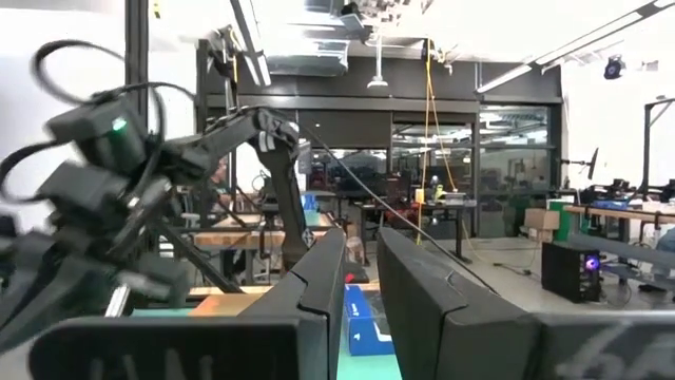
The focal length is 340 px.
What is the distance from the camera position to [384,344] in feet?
1.82

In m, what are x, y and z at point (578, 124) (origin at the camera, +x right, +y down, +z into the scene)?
(3.316, -0.864, 4.636)

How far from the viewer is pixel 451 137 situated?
4732mm

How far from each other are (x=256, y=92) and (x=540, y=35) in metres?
3.50

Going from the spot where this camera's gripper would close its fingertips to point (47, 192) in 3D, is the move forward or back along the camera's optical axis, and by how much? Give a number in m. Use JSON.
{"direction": "forward", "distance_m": 0.151}

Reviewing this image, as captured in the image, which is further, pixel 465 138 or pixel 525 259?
pixel 465 138

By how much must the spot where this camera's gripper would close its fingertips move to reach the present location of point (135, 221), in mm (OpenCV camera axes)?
(-195, 13, 205)

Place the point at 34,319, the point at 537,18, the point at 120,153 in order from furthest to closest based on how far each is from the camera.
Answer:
the point at 537,18 > the point at 120,153 > the point at 34,319

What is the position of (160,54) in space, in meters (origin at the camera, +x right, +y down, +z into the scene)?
(-1.946, -1.478, 3.782)

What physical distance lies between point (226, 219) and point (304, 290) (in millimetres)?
2303

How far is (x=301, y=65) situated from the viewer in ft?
12.84

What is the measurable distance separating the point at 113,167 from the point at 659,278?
11.338ft

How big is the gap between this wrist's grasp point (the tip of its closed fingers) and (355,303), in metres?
0.54

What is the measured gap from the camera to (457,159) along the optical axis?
4.74 metres

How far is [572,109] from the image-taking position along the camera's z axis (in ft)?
15.61

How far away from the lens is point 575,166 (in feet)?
12.22

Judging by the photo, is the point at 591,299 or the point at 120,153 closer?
the point at 120,153

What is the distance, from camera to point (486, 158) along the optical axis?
4788 millimetres

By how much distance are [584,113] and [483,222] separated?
6.485ft

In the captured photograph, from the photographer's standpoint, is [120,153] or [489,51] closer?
[120,153]

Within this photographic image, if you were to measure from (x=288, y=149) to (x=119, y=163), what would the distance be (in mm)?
345

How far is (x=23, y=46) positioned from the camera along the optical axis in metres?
3.36

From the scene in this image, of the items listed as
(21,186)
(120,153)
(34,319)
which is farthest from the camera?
(21,186)

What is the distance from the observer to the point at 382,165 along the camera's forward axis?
4553mm

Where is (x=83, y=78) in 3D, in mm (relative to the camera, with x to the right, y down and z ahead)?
(-2580, -1112, 3471)

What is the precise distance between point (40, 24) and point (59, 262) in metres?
4.45

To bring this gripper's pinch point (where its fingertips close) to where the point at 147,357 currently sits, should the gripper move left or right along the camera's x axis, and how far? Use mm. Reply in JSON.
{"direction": "left", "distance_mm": 30}
